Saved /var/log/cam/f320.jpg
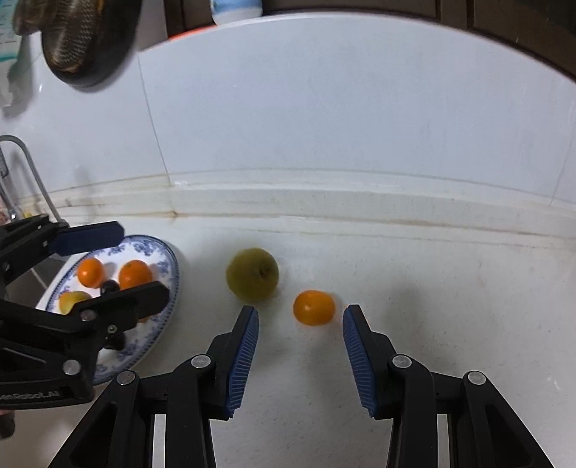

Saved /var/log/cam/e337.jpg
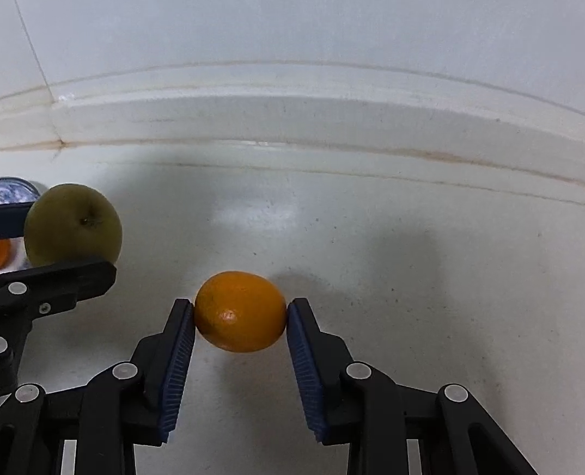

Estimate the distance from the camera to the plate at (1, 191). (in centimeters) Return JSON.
{"estimate_cm": 21}
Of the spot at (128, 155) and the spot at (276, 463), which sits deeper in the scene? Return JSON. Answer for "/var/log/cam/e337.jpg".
{"estimate": "spot at (128, 155)"}
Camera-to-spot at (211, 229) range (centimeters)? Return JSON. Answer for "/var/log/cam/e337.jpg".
{"estimate_cm": 20}
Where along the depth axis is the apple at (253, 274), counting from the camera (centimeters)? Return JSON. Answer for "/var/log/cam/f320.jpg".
{"estimate_cm": 22}
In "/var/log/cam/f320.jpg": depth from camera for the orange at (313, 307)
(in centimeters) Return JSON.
{"estimate_cm": 21}
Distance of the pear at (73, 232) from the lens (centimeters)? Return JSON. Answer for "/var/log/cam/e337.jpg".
{"estimate_cm": 12}
